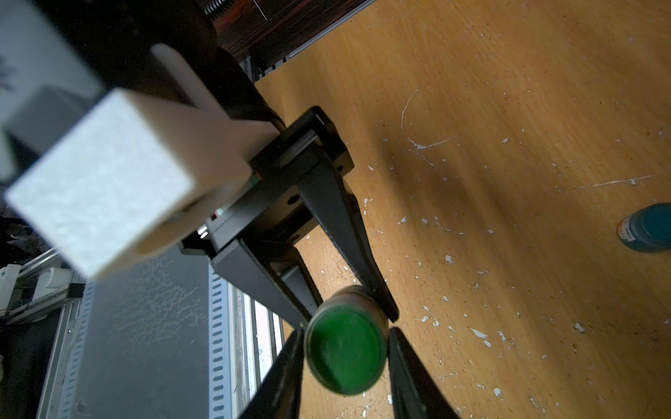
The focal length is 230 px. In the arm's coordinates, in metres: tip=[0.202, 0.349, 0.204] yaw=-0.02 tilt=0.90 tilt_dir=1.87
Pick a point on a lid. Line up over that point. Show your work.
Lid: at (345, 352)
Going straight down, the gripper lands at: (341, 341)
Offset right in the image ≈ 0.004 m
Offset up in the image ≈ -0.003 m
Image right, in the arm's axes = (cos(yaw), sin(yaw)) = (cos(-0.02), sin(-0.02)) = (1.000, -0.020)
Image up, in the arm's axes = (-sin(yaw), cos(yaw)) = (0.020, 1.000)
Move = offset right * image right + offset up * image up = 0.004 * (1.000, -0.020) + (-0.003) * (0.020, 1.000) = (0.004, -0.003) m
Target = tip + move = (0.202, 0.349) + (0.004, -0.003) = (0.206, 0.346) m
Length of the move = sqrt(0.004^2 + (-0.003)^2) = 0.005 m
Lined up before the move (within 0.02 m)? 0.005 < 0.02, so yes
